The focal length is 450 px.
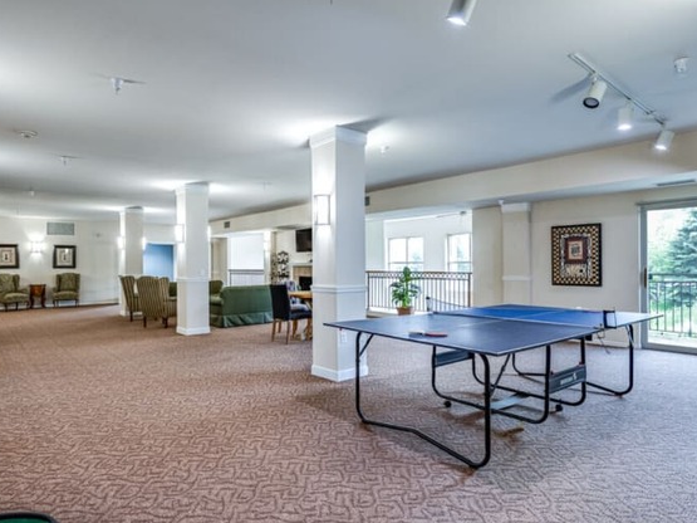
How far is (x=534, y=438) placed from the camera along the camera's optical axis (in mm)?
3156

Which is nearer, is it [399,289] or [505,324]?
[505,324]

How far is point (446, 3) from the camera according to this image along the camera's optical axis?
241cm

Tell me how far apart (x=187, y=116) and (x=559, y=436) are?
4.04m

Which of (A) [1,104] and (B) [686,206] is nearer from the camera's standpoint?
(A) [1,104]

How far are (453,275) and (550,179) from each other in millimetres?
4141

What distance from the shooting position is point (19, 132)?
14.6 feet

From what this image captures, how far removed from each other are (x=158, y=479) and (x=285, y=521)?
2.80ft

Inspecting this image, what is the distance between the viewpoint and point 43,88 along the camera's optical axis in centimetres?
339

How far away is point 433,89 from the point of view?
3.62 meters

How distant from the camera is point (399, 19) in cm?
256

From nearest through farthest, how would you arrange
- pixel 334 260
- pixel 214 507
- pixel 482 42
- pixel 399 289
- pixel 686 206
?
pixel 214 507
pixel 482 42
pixel 334 260
pixel 686 206
pixel 399 289

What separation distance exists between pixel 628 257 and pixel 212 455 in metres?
6.04

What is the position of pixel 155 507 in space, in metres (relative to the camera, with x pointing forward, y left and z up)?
(2.21, 0.98, -1.24)

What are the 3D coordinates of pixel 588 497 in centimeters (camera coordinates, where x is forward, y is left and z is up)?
(238, -125, -123)

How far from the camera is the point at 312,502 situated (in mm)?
2291

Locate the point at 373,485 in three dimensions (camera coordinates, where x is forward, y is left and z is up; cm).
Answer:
(246, -14, -123)

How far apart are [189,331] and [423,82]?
5684 mm

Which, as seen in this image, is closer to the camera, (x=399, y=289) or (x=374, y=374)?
(x=374, y=374)

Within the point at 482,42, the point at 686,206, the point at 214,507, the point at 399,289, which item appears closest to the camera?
the point at 214,507

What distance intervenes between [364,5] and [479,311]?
3.05m

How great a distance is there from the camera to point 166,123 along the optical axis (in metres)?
4.31

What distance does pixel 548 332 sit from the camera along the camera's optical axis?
3.20m
